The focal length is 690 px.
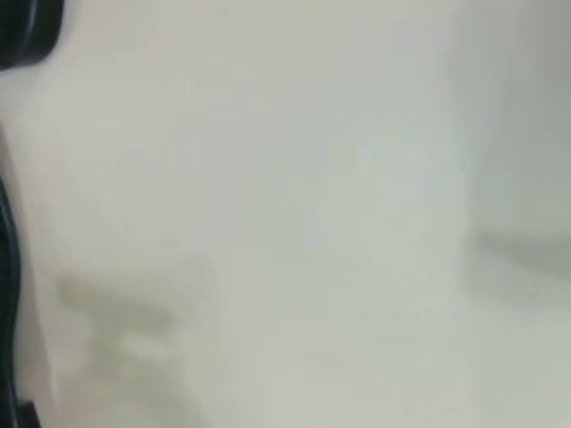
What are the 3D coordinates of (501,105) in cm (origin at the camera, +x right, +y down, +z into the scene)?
(10.0, -5.2, 30.9)

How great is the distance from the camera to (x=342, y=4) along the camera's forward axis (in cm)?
32.8

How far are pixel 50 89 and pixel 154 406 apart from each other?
7.86 inches

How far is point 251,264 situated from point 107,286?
97 mm

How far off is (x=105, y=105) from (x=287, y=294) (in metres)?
0.150

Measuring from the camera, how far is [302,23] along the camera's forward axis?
33.7cm

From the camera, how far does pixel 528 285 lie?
31.6 cm

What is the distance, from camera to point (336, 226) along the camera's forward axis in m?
0.346

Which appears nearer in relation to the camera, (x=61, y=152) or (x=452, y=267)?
(x=452, y=267)

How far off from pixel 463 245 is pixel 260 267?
4.23 inches

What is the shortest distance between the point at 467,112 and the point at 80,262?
241 mm

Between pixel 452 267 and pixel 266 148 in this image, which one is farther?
pixel 266 148

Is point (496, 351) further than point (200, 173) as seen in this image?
No

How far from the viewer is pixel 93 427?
42.4 centimetres

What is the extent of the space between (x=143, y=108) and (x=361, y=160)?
0.127 m

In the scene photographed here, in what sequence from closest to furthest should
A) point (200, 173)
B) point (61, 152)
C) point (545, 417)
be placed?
point (545, 417)
point (200, 173)
point (61, 152)

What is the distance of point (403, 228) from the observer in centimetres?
33.4

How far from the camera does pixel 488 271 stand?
32.2cm

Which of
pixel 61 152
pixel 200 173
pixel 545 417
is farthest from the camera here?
pixel 61 152

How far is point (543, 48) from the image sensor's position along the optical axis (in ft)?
0.977

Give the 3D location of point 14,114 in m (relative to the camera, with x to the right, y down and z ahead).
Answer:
(-0.172, -0.063, 0.409)

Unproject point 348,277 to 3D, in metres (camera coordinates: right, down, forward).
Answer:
(0.032, 0.032, 0.348)

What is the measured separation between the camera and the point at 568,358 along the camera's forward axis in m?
0.314
